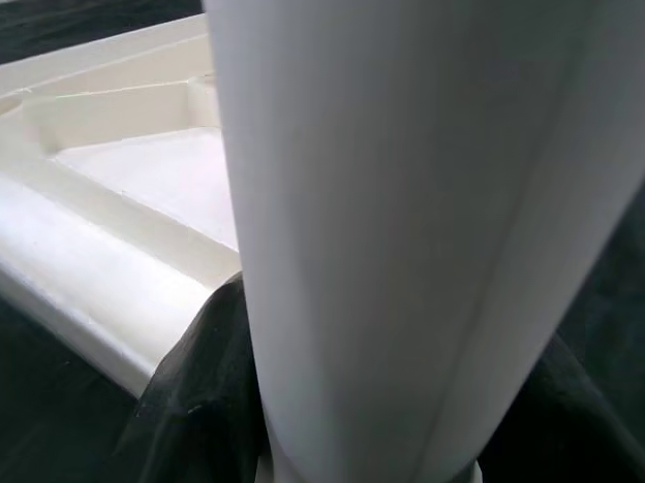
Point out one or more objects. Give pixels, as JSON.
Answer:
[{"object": "leg", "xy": [403, 231]}]

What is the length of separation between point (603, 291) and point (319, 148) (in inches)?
7.45

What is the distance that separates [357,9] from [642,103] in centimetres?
3.2

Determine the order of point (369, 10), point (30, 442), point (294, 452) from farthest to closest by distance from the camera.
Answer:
point (30, 442) > point (294, 452) > point (369, 10)

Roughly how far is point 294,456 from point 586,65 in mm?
62

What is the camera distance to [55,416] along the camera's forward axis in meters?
0.129

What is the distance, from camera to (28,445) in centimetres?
12.4

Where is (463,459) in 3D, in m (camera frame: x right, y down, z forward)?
(0.021, 0.032, 0.061)

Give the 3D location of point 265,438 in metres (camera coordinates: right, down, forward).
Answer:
(-0.009, 0.031, 0.066)

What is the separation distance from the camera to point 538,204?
0.049 metres

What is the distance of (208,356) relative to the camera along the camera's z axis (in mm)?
60

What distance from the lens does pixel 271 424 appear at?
2.47 inches

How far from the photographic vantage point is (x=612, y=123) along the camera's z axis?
0.045m

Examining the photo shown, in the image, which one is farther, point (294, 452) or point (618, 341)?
point (618, 341)

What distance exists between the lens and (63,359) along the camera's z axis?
0.139 m

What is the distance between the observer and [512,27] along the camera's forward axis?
0.128 feet

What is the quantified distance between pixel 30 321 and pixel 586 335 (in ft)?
0.687

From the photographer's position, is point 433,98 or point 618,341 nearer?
point 433,98
